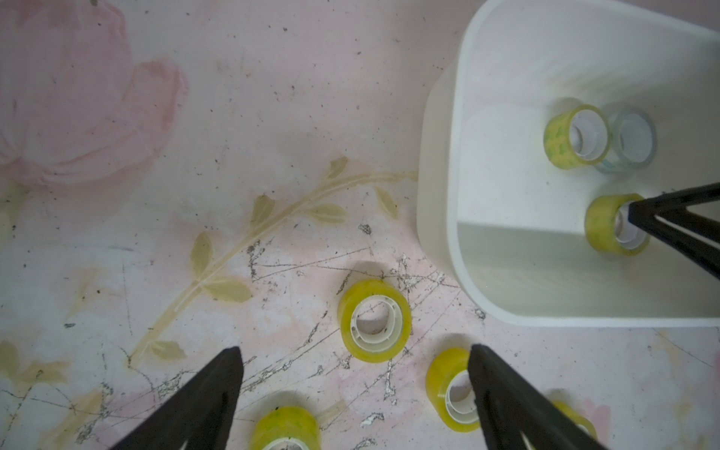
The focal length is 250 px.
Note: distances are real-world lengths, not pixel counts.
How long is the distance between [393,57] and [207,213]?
16.2 centimetres

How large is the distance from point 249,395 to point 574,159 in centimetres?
27.8

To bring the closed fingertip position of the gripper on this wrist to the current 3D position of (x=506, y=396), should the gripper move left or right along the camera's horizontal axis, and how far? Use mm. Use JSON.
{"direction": "right", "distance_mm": 45}

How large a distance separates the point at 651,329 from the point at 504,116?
233mm

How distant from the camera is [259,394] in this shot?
168 millimetres

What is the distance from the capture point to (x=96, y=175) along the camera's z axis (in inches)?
5.87

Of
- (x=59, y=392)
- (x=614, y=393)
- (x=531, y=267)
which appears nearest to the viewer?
(x=59, y=392)

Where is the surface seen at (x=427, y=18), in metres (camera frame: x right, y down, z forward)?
(0.053, -0.138, 0.186)

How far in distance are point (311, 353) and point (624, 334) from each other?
27.6cm

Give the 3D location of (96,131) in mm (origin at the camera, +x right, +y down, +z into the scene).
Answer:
(-153, -48, 149)

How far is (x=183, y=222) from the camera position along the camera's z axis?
0.519 feet

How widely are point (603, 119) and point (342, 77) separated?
0.201 meters

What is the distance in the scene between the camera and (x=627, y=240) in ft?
0.663

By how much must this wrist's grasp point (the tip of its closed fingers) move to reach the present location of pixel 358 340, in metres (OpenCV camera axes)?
(0.001, 0.024, 0.071)

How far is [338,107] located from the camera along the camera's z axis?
0.573ft

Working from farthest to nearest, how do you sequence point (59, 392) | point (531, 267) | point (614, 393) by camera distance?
1. point (614, 393)
2. point (531, 267)
3. point (59, 392)

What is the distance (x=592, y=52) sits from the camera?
16.4 centimetres

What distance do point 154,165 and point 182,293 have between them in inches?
2.97

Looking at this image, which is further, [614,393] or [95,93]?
[614,393]

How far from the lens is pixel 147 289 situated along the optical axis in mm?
155

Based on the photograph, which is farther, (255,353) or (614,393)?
(614,393)

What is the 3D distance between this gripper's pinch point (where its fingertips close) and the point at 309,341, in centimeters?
8.9

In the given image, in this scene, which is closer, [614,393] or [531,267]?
[531,267]

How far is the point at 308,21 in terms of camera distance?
170mm

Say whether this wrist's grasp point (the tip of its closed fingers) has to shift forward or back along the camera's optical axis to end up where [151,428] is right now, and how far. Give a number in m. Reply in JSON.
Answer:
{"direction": "back", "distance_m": 0.034}

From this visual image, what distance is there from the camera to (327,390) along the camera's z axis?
17.7 centimetres

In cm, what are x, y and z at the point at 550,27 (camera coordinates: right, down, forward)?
(11.4, -10.5, 14.7)
